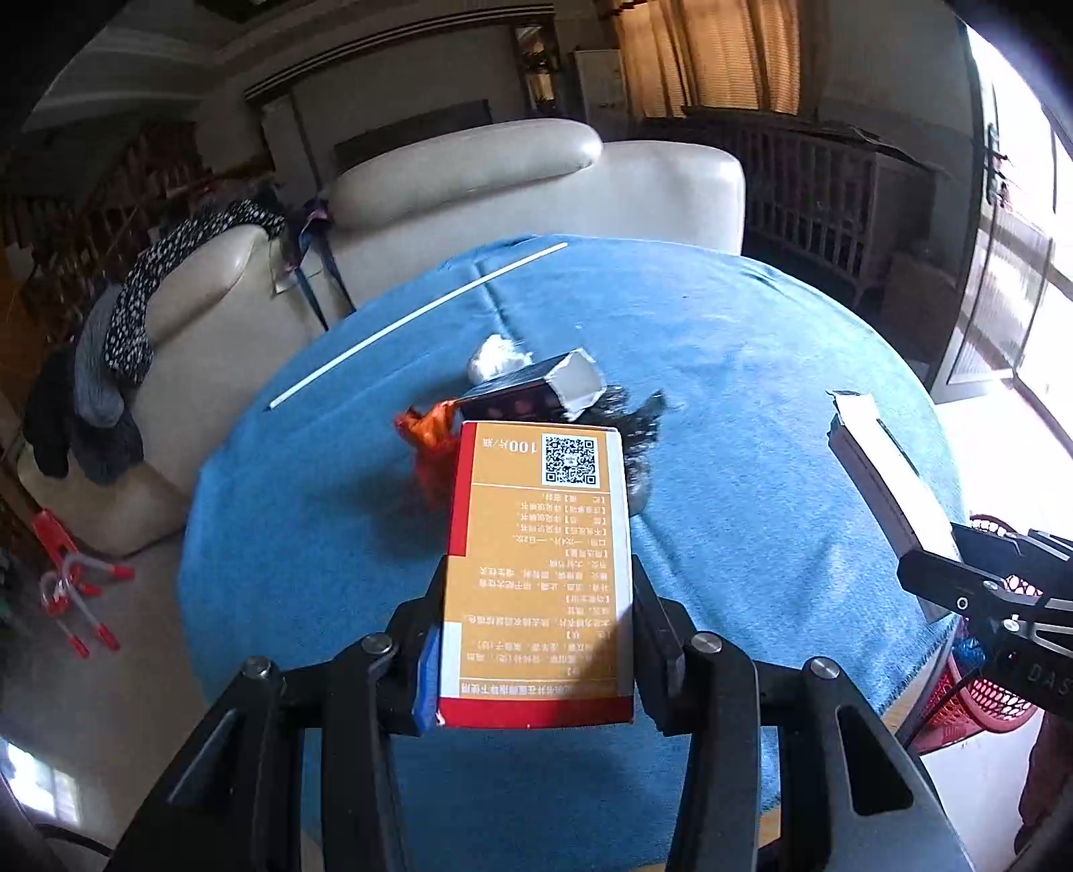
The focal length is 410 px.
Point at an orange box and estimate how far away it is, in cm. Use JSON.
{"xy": [540, 571], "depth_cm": 9.7}
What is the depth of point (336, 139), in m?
2.985
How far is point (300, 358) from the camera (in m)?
0.567
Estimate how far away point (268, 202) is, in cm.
265.0
